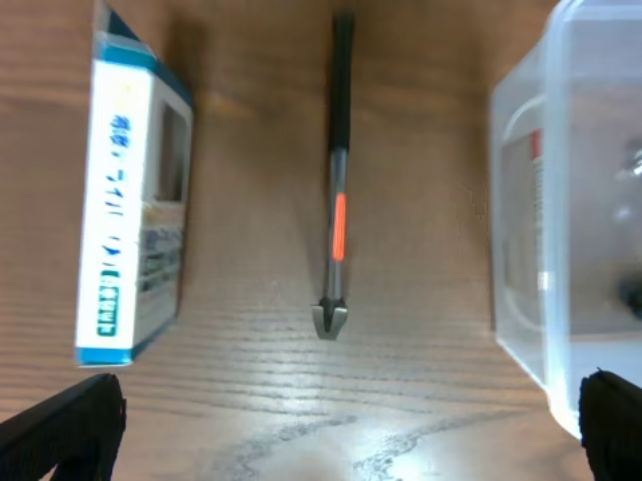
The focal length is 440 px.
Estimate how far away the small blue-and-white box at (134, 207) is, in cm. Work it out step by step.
Real size ≈ 13.4 cm
Edges: (125, 365), (145, 44)
Apparent size = √((145 − 125)² + (365 − 44)²) = 322 px
Distance from the camera = focal length × real size ÷ apparent size = 440 × 13.4 ÷ 322 = 18.3 cm
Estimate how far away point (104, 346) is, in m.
0.180
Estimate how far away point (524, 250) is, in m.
0.207
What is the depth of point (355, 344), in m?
0.267
